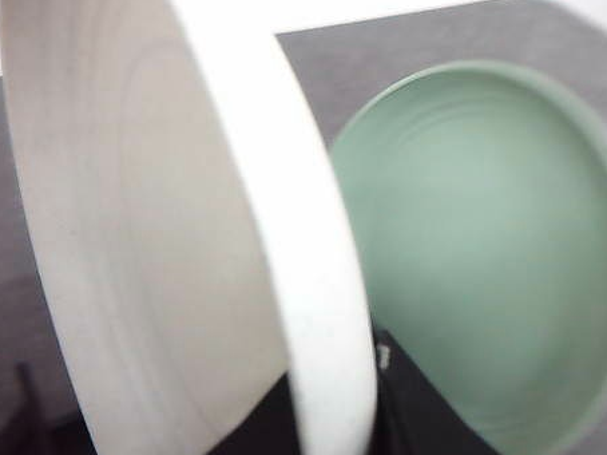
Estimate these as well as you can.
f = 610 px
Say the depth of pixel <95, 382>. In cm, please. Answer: 24.1 centimeters
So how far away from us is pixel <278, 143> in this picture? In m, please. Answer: 0.074 meters
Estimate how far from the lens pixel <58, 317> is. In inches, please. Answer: 9.7 inches
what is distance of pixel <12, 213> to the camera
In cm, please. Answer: 43.9 centimeters
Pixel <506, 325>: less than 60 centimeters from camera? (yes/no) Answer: Yes
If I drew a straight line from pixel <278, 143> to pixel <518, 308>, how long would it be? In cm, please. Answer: 25.0 centimeters
